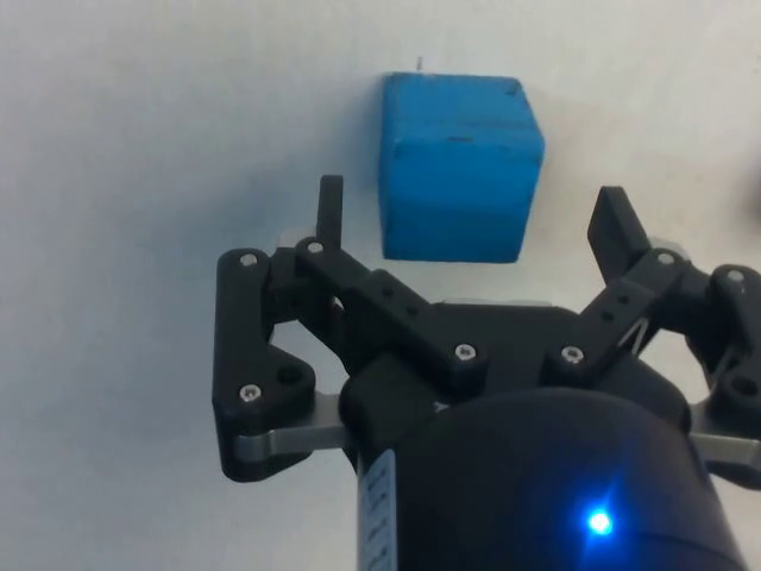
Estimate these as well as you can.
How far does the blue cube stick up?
About 2.1 inches
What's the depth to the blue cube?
About 9.1 inches
